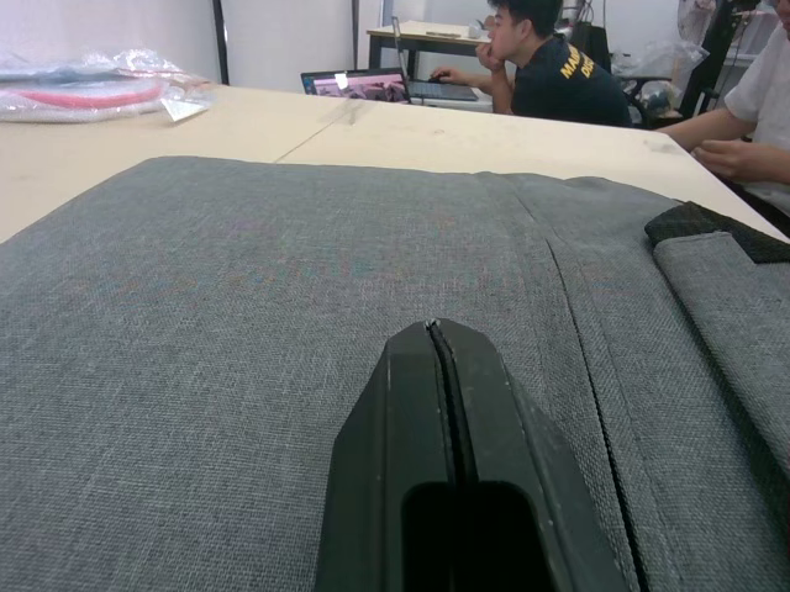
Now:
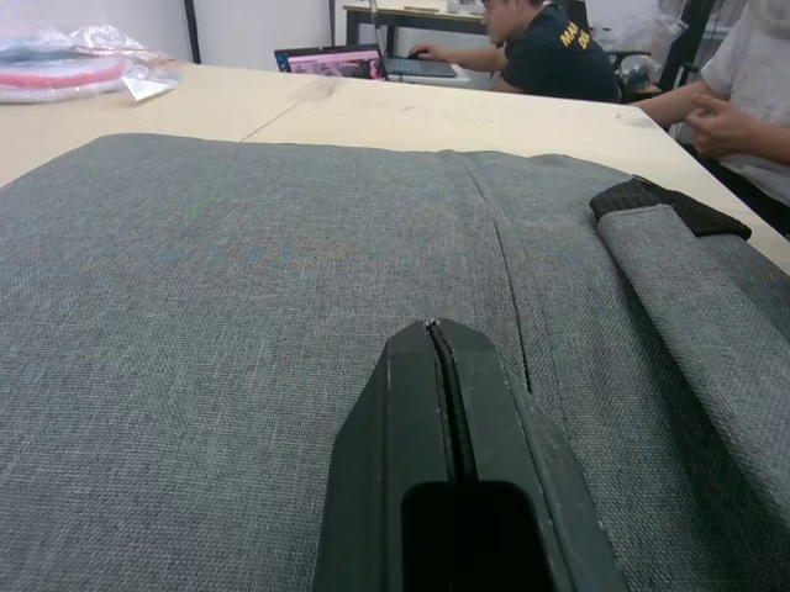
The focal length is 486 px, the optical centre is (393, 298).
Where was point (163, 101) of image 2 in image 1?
[199, 122]
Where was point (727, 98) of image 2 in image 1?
[753, 125]
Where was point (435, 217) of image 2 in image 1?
[491, 241]
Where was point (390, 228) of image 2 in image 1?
[449, 251]
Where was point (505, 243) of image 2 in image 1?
[565, 268]
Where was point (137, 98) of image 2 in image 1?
[175, 118]
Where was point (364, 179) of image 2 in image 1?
[416, 202]
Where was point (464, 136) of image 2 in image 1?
[494, 159]
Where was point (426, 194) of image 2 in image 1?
[479, 218]
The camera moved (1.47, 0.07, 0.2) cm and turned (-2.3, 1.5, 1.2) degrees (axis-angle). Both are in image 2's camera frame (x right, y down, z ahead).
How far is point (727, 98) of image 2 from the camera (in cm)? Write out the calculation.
Match in image 1: (753, 125)
Lens distortion: too large to triangulate
Depth ≈ 93.2 cm
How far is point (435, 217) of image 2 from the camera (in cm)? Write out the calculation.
Match in image 1: (491, 241)
Lens distortion: small
Without the rotation = (491, 241) rotated by (2.3, -1.5, -1.2) degrees = (477, 220)
Disparity in x = 477 − 435 = 42 px
Pixels from centre = 477 − 393 = 84 px
Depth = (focal length × move right − pixels from centre × move ahead) / disparity = (486 × 1.47 − 84 × 0.2) / 42 = (714.42 − 16.8) / 42 = 697.62 / 42 = 16.6 cm
